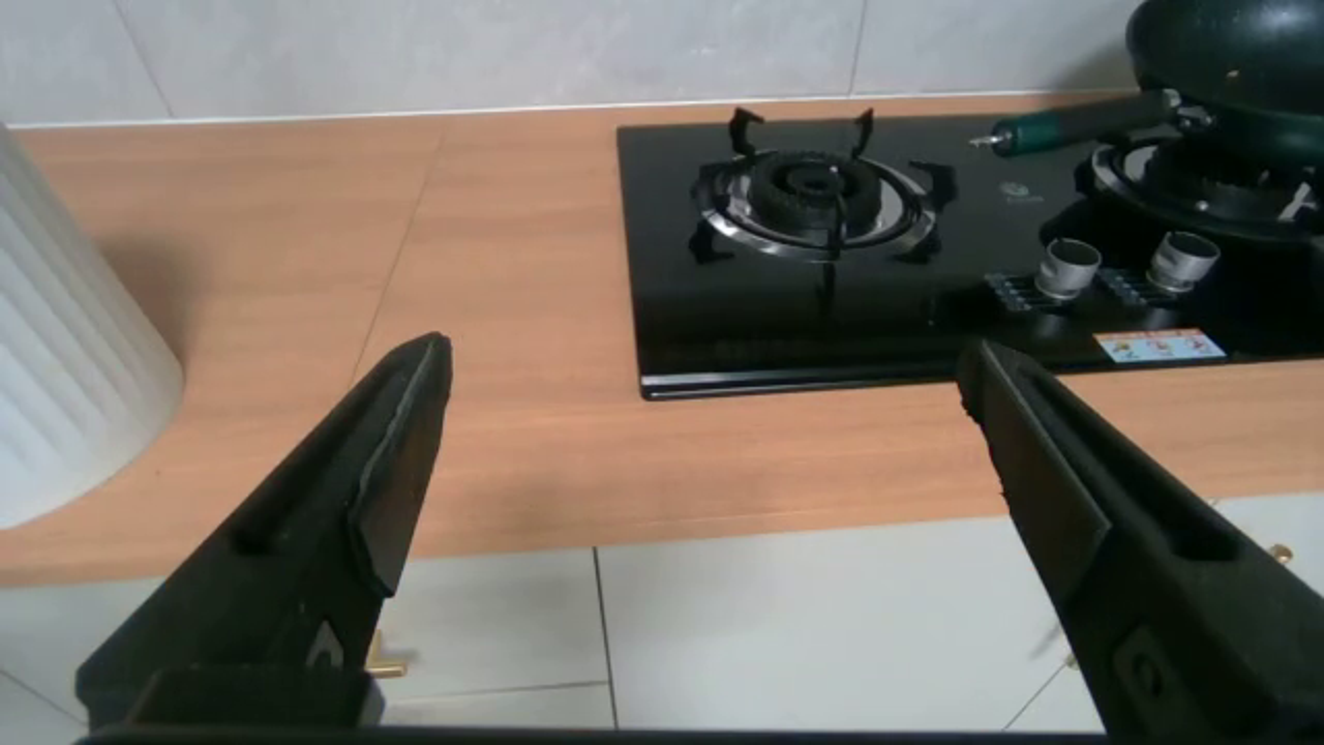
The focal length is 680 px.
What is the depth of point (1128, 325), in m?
0.523
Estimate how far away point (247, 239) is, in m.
0.604
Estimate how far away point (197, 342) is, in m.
0.506
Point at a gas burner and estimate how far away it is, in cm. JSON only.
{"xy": [807, 205], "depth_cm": 60.7}
